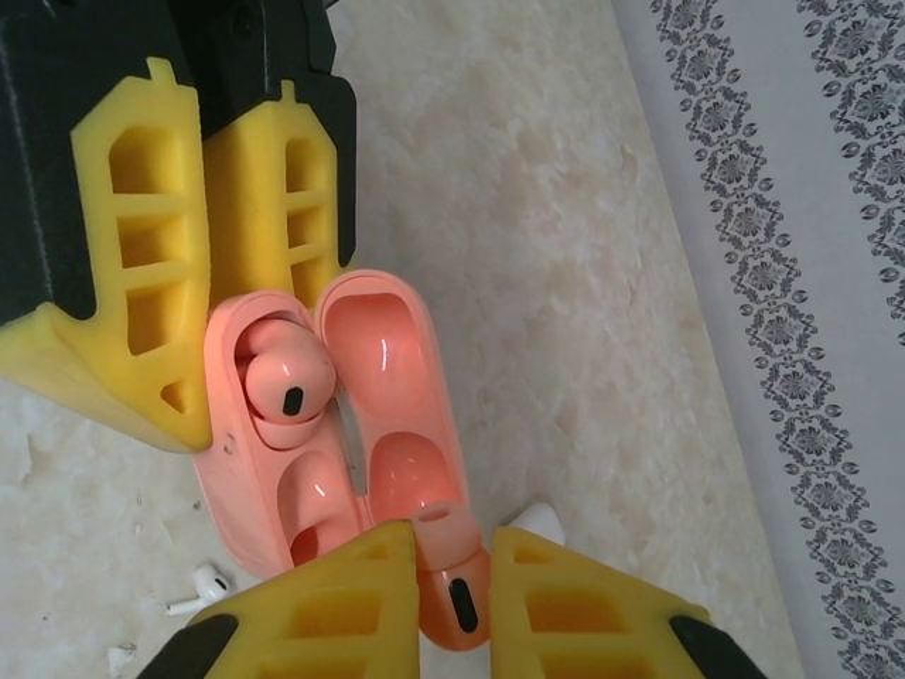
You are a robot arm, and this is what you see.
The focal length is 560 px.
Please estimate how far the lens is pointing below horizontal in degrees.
55
